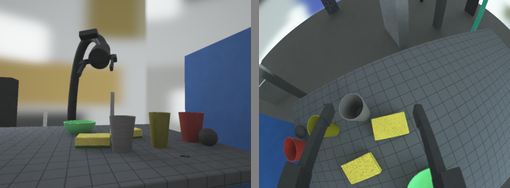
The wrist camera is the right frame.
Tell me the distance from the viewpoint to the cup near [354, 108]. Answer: 360 mm
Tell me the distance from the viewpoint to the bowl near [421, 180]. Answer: 262 mm
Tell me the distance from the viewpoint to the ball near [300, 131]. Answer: 335 mm
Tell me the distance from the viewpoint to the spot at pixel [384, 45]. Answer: 1570 mm
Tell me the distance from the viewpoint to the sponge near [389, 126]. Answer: 317 mm
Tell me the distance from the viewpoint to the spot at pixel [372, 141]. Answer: 337 mm
